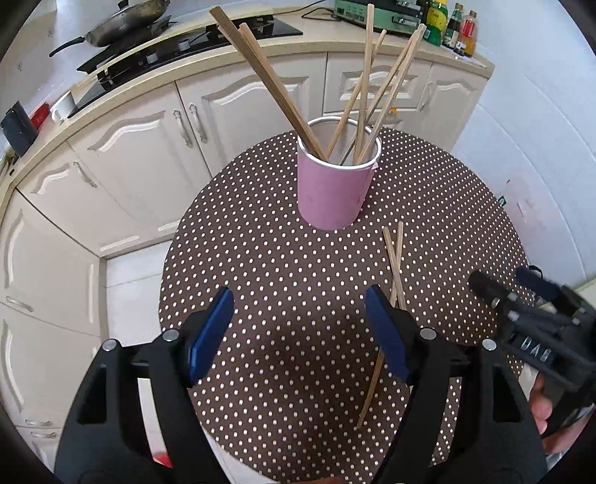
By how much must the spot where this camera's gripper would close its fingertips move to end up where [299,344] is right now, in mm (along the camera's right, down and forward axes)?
(1, 83, 86)

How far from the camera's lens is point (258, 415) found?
0.177m

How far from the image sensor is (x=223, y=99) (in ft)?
1.727

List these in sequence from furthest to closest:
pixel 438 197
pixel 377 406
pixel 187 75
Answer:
pixel 187 75, pixel 438 197, pixel 377 406

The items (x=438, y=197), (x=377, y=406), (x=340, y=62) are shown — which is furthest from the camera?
(x=340, y=62)

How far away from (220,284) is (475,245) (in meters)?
0.354

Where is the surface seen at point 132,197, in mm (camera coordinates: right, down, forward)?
(-621, -123, 686)

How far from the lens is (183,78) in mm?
425

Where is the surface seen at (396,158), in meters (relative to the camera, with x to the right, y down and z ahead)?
(0.161, -0.118, 0.343)

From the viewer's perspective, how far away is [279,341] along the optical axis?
0.715 ft

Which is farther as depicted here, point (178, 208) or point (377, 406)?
point (178, 208)

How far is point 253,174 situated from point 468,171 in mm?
386

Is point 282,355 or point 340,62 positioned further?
point 340,62

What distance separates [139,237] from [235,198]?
2.964 feet

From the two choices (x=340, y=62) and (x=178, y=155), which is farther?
(x=178, y=155)

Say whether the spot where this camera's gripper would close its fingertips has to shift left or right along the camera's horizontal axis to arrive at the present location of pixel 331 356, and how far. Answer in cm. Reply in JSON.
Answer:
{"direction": "right", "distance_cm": 3.3}

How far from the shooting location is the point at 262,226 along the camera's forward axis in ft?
0.921

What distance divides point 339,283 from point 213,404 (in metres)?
0.198

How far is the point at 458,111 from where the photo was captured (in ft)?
2.542

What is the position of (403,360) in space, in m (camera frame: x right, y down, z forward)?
(0.037, 0.047, 0.066)

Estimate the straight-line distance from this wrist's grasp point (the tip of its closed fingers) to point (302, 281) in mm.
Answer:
121

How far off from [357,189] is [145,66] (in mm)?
681

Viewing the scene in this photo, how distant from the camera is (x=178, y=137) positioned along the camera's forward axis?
57.2 centimetres

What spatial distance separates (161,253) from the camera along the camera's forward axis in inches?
39.55

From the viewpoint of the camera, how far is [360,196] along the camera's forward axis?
0.232m

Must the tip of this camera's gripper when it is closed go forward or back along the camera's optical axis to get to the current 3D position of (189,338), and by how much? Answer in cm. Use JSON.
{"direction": "back", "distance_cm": 5.6}

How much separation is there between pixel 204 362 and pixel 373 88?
0.796 m
